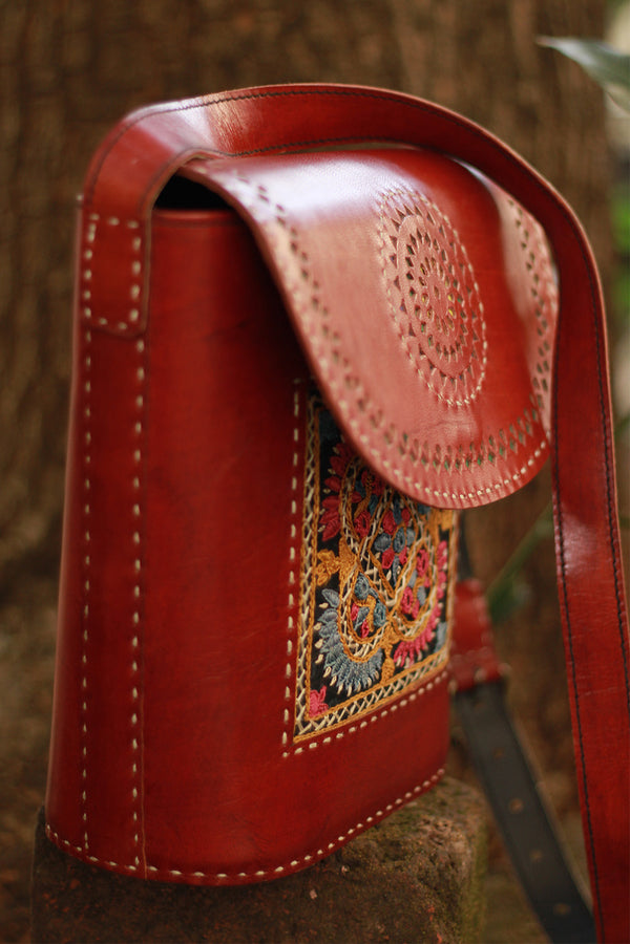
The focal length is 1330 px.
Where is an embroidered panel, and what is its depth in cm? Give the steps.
Position in the image: (366, 584)
Edges: (319, 399), (366, 710)
Size in pixels = sqrt((366 - 319)^2 + (710 - 399)^2) = 315 px
True size ≈ 13.1 cm
Distance from the camera = focal length * true size / size in pixels = 1330 * 13.1 / 315 = 55.3 cm
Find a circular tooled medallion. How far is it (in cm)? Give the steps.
Position in the image: (433, 297)
Edges: (401, 192), (464, 402)
Size in pixels = sqrt((464 - 401)^2 + (402 - 192)^2) = 219 px
True size ≈ 9.0 cm
Distance from the camera = focal length * true size / size in pixels = 1330 * 9.0 / 219 = 54.7 cm
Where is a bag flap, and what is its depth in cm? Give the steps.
Position in the image: (411, 308)
Edges: (303, 154), (527, 478)
Size in pixels = sqrt((527 - 303)^2 + (478 - 154)^2) = 394 px
True size ≈ 15.8 cm
Distance from the camera = focal length * true size / size in pixels = 1330 * 15.8 / 394 = 53.3 cm
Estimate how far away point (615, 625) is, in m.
0.621
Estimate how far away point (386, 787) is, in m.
0.588
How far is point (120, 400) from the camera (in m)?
0.499
